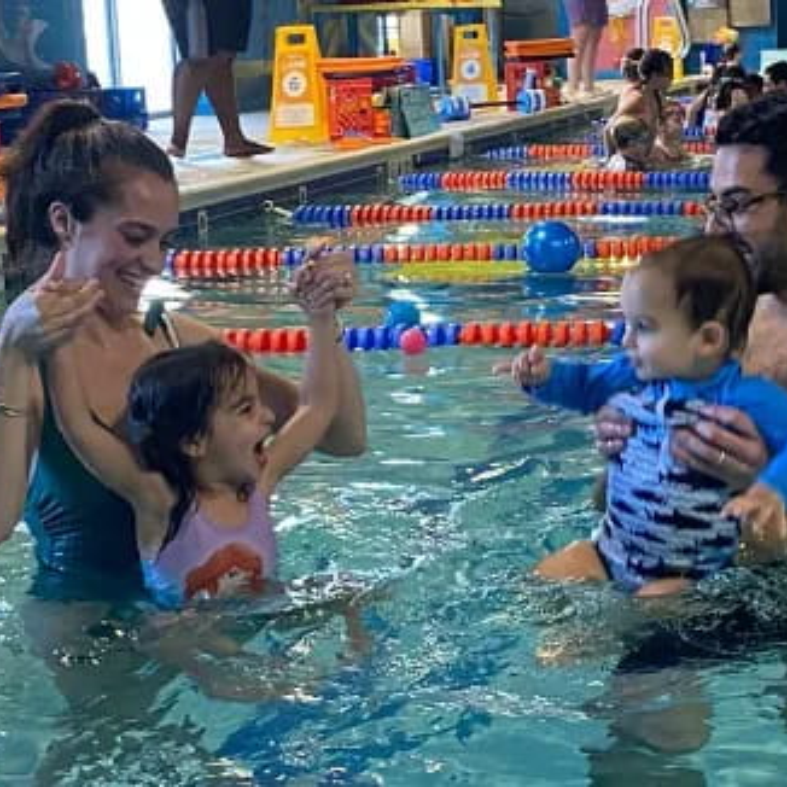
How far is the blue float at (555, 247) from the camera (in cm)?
851.6
